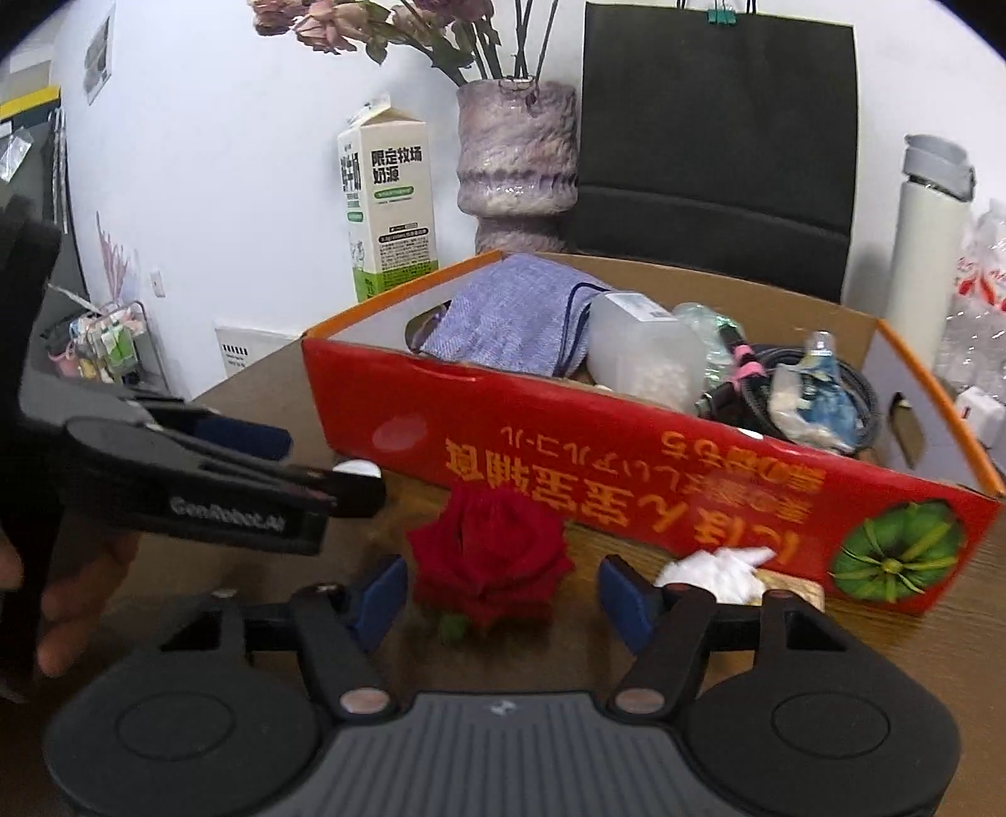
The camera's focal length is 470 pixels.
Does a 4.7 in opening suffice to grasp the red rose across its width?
Yes.
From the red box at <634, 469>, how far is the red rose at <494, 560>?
About 2.4 in.
